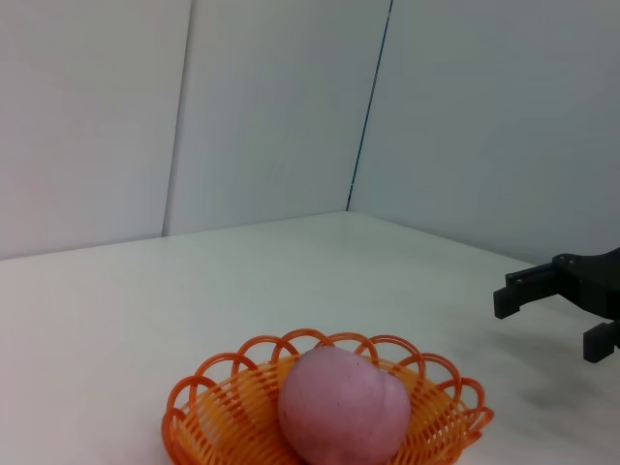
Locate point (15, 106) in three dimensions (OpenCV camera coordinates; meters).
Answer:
(-0.215, -0.096, 0.444)

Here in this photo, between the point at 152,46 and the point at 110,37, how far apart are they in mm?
45

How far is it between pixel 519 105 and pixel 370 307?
443 mm

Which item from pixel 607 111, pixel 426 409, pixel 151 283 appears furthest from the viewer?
pixel 607 111

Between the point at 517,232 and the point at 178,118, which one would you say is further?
the point at 517,232

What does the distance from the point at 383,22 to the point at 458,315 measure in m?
0.491

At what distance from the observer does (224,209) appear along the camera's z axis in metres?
0.690

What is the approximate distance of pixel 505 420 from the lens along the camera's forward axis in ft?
1.285

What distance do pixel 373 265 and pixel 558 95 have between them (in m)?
0.364

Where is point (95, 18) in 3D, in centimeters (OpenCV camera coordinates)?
(-16.6, -17.3, 47.6)

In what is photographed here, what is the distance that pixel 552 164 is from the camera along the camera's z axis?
32.12 inches

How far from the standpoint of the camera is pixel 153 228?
0.607 m

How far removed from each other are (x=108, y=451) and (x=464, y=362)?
28.3cm

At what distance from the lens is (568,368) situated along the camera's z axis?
496mm

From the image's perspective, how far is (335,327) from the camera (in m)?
0.483

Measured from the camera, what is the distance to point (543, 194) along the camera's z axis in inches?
32.58

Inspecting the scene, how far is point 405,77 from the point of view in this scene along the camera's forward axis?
2.951 ft

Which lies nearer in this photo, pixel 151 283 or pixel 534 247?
pixel 151 283

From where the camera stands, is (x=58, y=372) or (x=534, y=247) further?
(x=534, y=247)

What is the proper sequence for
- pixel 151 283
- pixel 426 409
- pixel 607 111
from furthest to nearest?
pixel 607 111 → pixel 151 283 → pixel 426 409

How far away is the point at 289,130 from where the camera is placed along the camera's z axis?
752 mm

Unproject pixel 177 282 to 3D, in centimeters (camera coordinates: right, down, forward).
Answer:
(-11.0, 4.1, 51.5)

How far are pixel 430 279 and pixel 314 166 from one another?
25.2 cm
